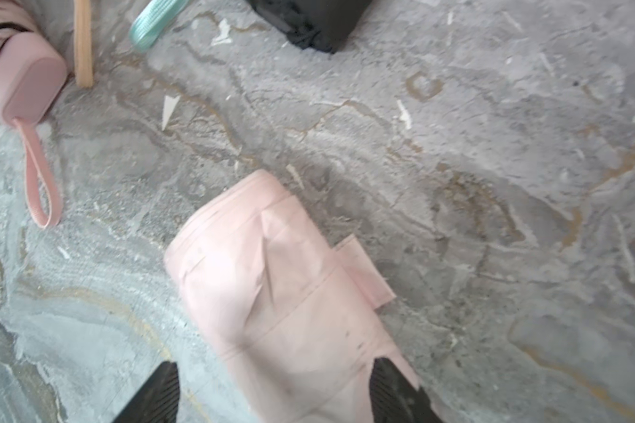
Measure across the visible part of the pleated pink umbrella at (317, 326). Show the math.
Physical span ≈ 7.3 cm
Edges: (235, 382), (385, 282)
Span in pixels = √((385 − 235)² + (382 − 282)²) = 180 px
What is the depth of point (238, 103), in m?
0.169
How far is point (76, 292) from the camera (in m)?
0.200
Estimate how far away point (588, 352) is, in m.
0.117
